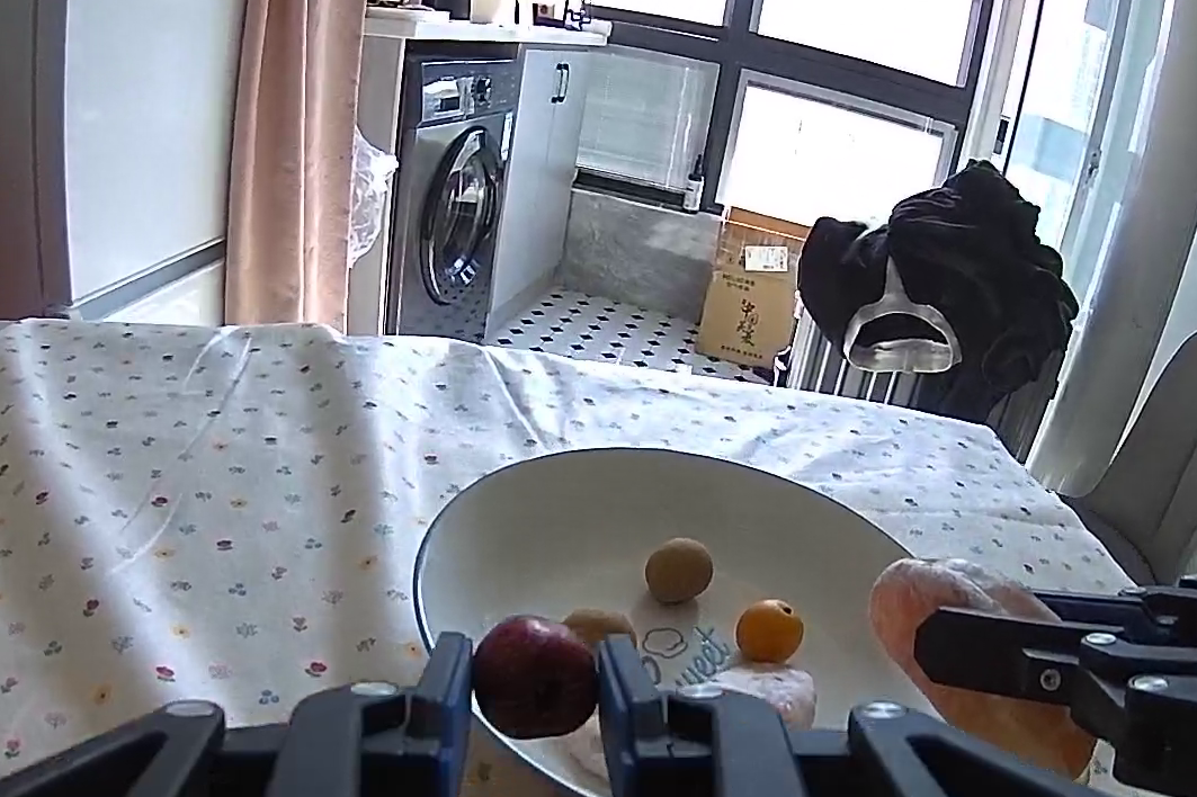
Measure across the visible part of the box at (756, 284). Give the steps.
Physical size ≈ 45.6 cm
Edge pixels: (739, 362), (771, 217)
Apparent size = √((771 - 739)² + (362 - 217)²) = 148 px
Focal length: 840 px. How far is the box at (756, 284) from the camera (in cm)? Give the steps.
Depth = focal length · physical size / apparent size = 840 · 45.6 / 148 = 258.8 cm
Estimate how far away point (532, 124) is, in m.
2.239
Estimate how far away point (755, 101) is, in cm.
259.0
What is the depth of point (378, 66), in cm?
146.5
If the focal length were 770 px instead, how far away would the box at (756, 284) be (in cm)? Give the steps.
Depth = focal length · physical size / apparent size = 770 · 45.6 / 148 = 237.2 cm
